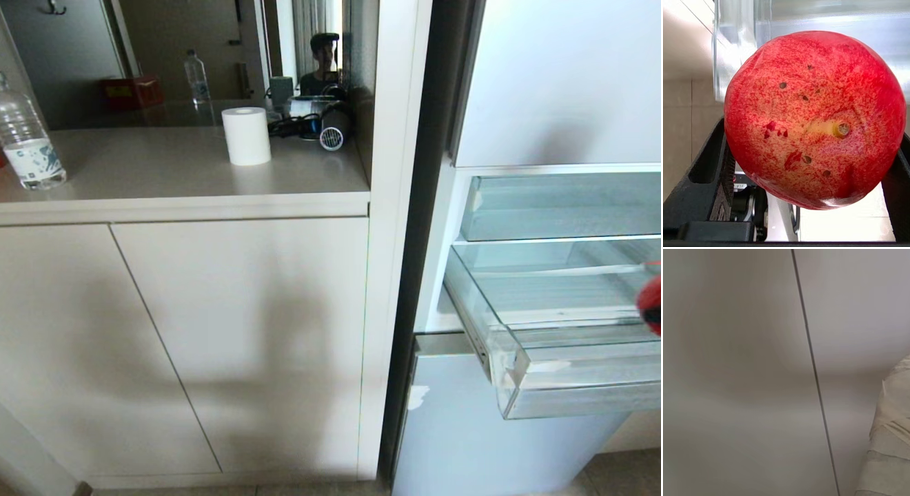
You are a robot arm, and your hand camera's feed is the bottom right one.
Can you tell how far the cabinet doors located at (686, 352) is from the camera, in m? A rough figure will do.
Approx. 0.71 m.

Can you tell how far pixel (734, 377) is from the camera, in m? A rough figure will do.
Approx. 0.74 m.

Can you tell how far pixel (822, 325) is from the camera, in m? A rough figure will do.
Approx. 0.65 m.

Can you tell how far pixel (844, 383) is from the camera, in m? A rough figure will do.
Approx. 0.74 m.

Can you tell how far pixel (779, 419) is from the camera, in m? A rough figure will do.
Approx. 0.81 m.

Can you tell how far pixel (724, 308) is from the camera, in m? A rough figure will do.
Approx. 0.64 m.

